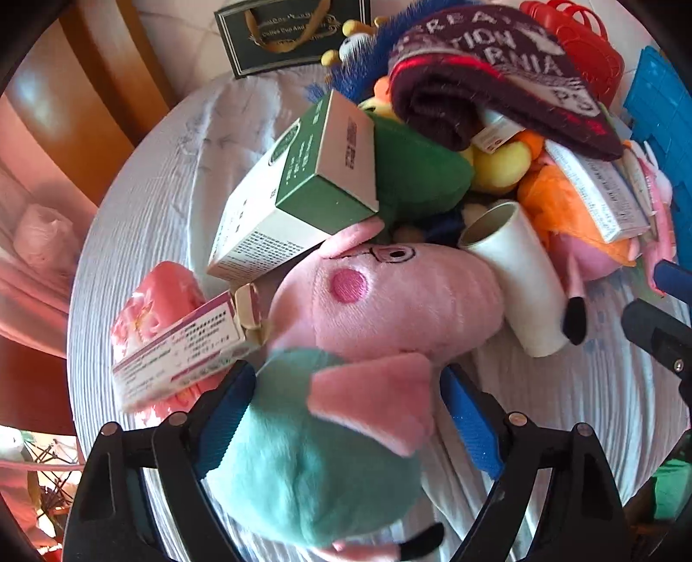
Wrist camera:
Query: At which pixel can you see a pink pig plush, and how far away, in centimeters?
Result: (380, 298), 11.1 cm
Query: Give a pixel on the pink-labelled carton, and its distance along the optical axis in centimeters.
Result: (177, 350), 10.8 cm
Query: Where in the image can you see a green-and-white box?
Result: (303, 190)
